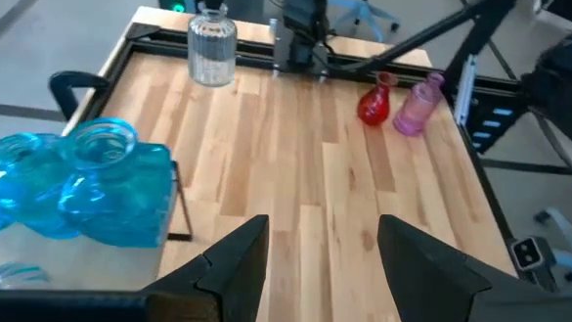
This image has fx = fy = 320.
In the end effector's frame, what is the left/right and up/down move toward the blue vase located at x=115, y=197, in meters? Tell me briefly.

Move the gripper 0.141 meters left and 0.037 meters down.

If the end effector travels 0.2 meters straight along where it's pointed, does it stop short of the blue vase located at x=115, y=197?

no

